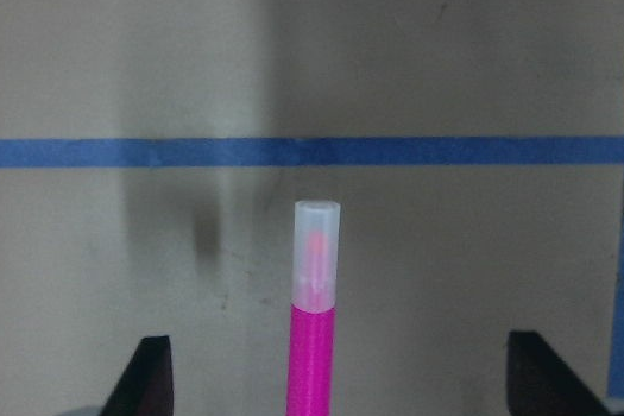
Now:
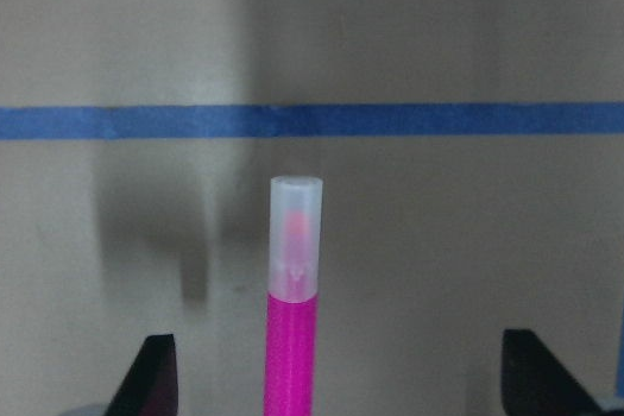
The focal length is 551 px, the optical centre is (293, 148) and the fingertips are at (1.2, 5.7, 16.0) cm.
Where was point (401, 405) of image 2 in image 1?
[410, 408]
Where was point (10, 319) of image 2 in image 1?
[62, 325]
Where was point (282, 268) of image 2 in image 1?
[304, 281]
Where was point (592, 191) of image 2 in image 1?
[581, 216]
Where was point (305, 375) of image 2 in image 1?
[324, 380]
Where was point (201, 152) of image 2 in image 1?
[233, 179]
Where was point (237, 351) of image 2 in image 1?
[263, 357]
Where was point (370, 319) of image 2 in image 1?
[383, 328]
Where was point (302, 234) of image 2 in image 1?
[322, 252]
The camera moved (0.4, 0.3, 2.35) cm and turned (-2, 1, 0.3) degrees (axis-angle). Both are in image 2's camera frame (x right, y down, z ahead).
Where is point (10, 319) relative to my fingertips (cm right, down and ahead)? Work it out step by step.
Match in image 1: (62, 325)
Lens distortion: small
Corrected for the turn = (62, 325) rotated by (2, -1, -0.3) degrees = (54, 306)
Disparity in x = 54 - 10 = 44 px
Pixels from centre = 54 - 293 = -239 px
Depth = (focal length * move right - pixels from centre * move ahead) / disparity = (551 * 0.4 - (-239) * 2.35) / 44 = (220.4 - (-561.65)) / 44 = 782.05 / 44 = 17.8 cm
Right of the camera = (x - centre x) * depth / focal length = (10 - 293) * 17.8 / 551 = -9.1 cm
Down from the camera = (y - centre y) * depth / focal length = (319 - 148) * 17.8 / 551 = 5.5 cm
Offset = (right, down, depth) - fingertips = (-9.1, 5.5, 17.8) - (1.2, 5.7, 16.0) = (-10.3, -0.2, 1.8) cm
Would closing now pinch that exact spot? no
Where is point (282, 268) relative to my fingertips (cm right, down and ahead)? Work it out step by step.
Match in image 1: (304, 281)
Lens distortion: small
Corrected for the turn = (304, 281) rotated by (2, -1, -0.3) degrees = (295, 261)
Disparity in x = 295 - 282 = 13 px
Pixels from centre = 295 - 293 = 2 px
Depth = (focal length * move right - pixels from centre * move ahead) / disparity = (551 * 0.4 - 2 * 2.35) / 13 = (220.4 - 4.7) / 13 = 215.7 / 13 = 16.6 cm
Right of the camera = (x - centre x) * depth / focal length = (282 - 293) * 16.6 / 551 = -0.3 cm
Down from the camera = (y - centre y) * depth / focal length = (268 - 148) * 16.6 / 551 = 3.6 cm
Offset = (right, down, depth) - fingertips = (-0.3, 3.6, 16.6) - (1.2, 5.7, 16.0) = (-1.5, -2.1, 0.6) cm
Would closing now pinch that exact spot? no
